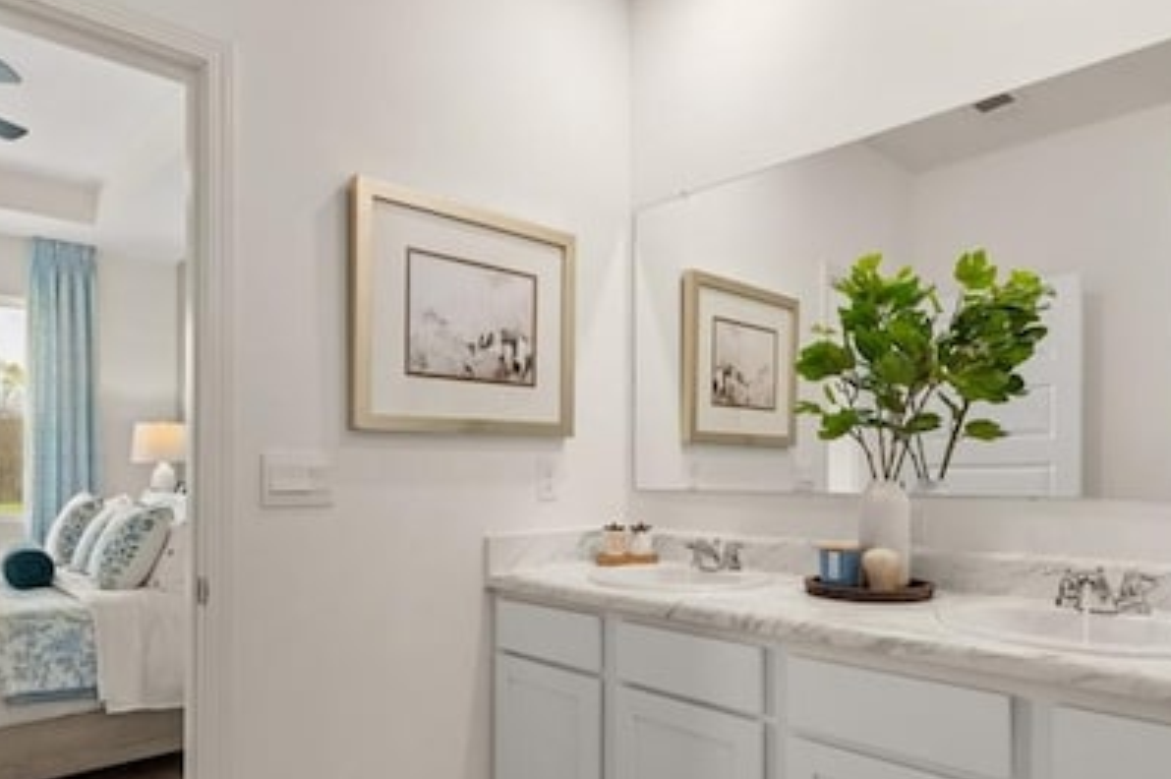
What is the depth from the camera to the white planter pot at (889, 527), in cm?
177.3
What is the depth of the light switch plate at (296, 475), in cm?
181.0
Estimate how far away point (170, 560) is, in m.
3.297
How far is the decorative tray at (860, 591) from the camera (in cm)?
169.1
